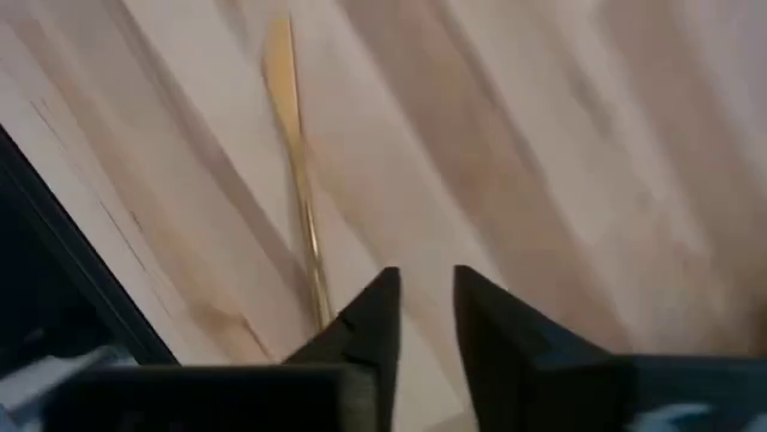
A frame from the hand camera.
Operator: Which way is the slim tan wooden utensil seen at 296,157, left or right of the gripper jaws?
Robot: left
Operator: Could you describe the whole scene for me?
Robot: A slender, gold-coloured utensil that looks like a knife lies on a pale wooden surface with diagonal brown streaks. Two dark gripper fingers reach in from the bottom of the view. A dark, straight-edged area fills the lower left side.
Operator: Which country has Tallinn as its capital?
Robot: Estonia
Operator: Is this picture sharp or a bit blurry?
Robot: It's a bit blurry, with soft detail across most of the frame.
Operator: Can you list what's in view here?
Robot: A gold-coloured knife-like utensil, a wood-grain surface, dark gripper jaws and a dark area at the left edge.
